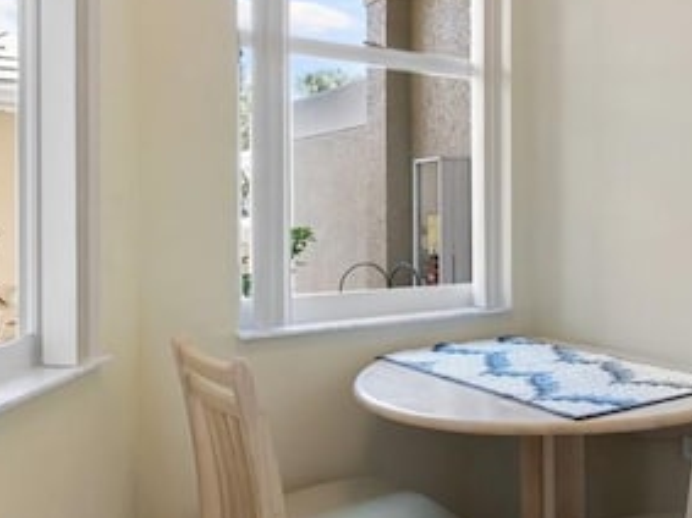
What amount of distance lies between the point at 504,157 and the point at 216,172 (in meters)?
1.06

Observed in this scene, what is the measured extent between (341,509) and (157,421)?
21.9 inches

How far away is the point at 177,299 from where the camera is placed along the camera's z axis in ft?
6.61

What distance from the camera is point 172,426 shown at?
6.66 ft

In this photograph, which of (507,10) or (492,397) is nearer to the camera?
(492,397)

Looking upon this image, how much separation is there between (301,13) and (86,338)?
3.84ft

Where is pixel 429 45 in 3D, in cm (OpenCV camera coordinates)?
(31, -78, 245)

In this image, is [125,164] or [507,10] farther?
[507,10]

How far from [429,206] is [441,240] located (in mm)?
135

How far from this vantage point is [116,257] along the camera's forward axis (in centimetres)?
184

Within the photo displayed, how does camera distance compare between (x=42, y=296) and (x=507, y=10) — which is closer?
(x=42, y=296)

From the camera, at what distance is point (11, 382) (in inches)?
59.8

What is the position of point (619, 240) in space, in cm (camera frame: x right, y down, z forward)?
(90, -6, 214)

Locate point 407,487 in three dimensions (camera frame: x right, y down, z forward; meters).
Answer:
(0.22, 0.76, 2.36)

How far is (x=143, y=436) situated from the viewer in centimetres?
202

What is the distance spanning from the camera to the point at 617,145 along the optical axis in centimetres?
213

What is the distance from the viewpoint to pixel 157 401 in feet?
6.61

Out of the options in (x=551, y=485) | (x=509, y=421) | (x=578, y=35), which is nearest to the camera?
(x=509, y=421)

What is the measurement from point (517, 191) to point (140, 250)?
1312 millimetres

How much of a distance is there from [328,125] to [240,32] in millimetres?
402

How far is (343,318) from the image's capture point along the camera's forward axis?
231 cm

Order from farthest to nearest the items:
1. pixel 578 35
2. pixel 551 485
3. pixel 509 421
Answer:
pixel 578 35 → pixel 551 485 → pixel 509 421

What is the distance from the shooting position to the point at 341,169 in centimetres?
233
